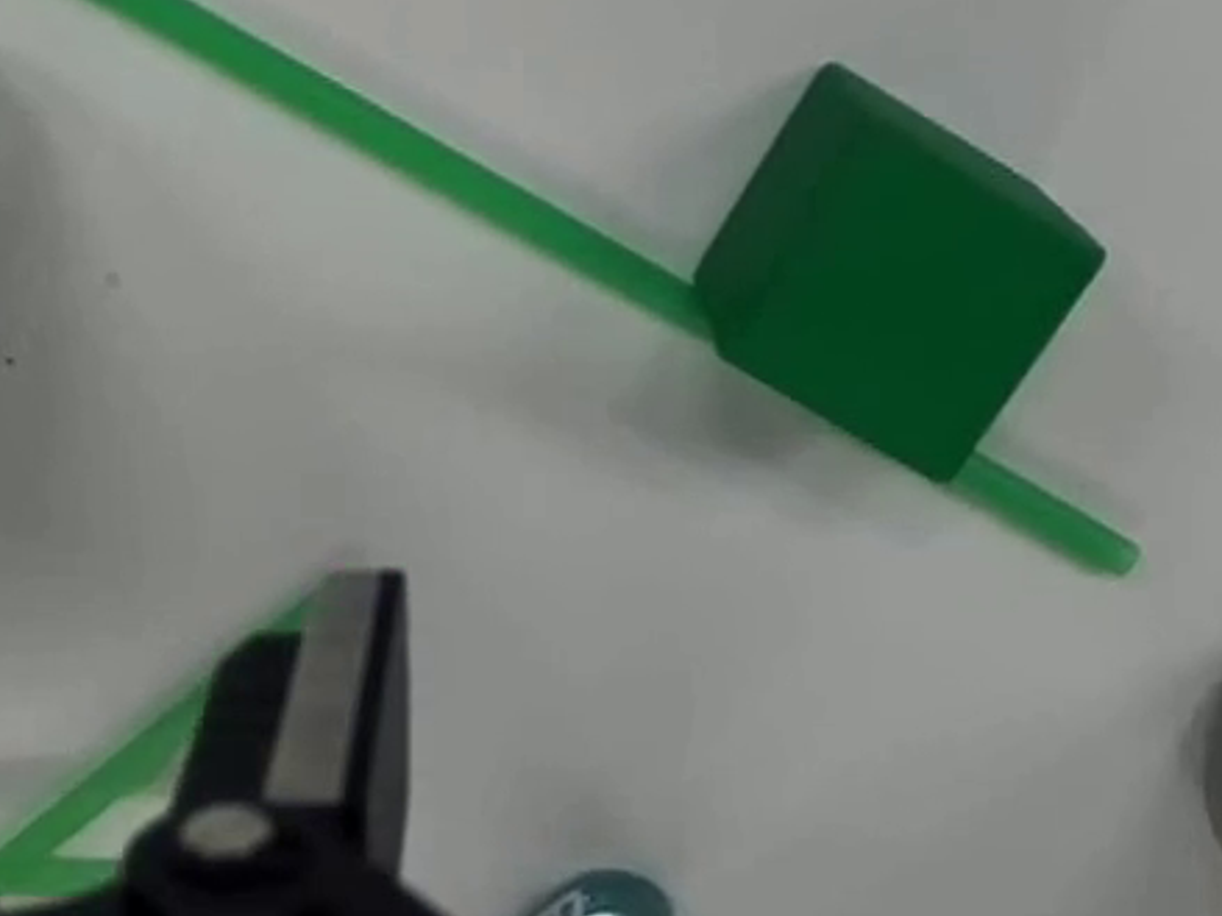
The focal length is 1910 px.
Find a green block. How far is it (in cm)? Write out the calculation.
Pixel: (894, 265)
Edges: (747, 187), (1029, 366)
Span in pixels = sqrt((1029 - 747)^2 + (366 - 187)^2) = 334 px
Physical span ≈ 6.1 cm
Depth = focal length * physical span / span in pixels = 1910 * 6.1 / 334 = 34.9 cm
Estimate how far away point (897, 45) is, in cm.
35.9
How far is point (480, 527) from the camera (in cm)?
39.3
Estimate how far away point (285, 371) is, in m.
0.380
